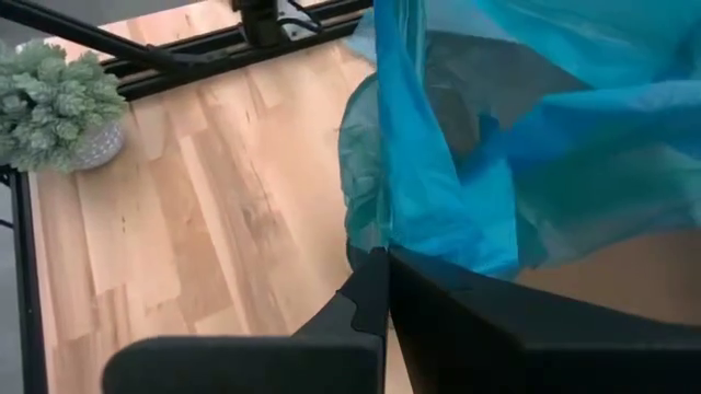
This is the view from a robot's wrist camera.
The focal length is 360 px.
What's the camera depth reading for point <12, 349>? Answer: 0.360 m.
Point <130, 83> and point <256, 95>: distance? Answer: 0.179 m.
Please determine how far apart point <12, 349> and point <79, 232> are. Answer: 0.131 m.
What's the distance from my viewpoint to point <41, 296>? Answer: 0.384 m.
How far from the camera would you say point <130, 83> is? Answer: 0.510 m.
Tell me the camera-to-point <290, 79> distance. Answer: 0.553 m.
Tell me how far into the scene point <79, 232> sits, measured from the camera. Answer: 0.421 m.
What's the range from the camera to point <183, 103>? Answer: 0.521 m.
